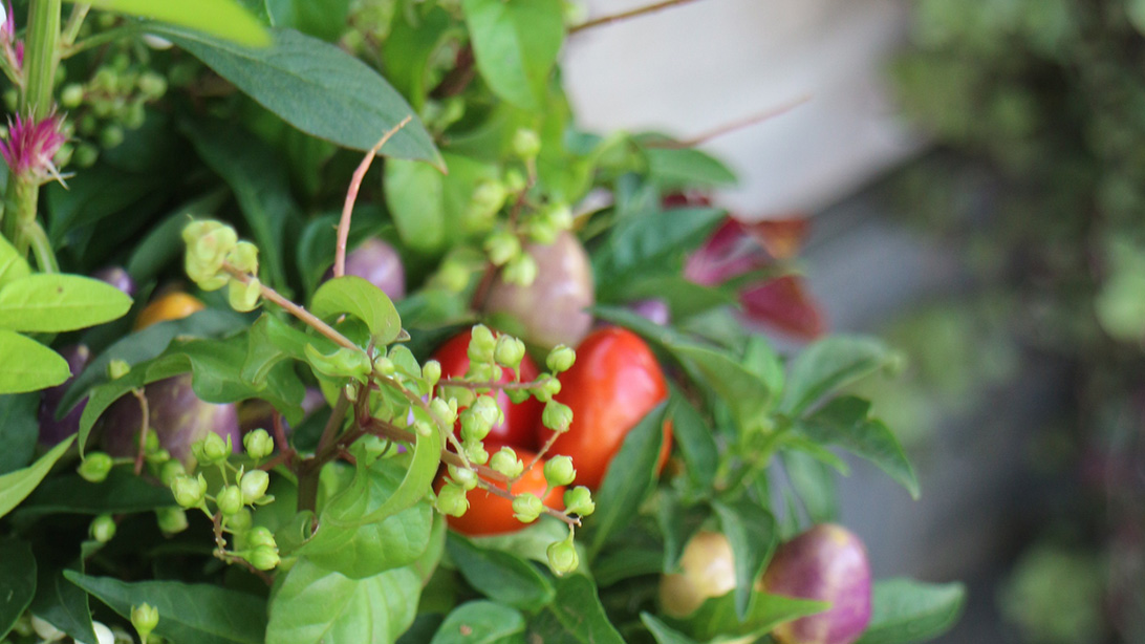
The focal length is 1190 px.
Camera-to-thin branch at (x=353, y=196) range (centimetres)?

14.8

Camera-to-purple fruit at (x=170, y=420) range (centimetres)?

17.9

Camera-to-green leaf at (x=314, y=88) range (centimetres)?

17.8

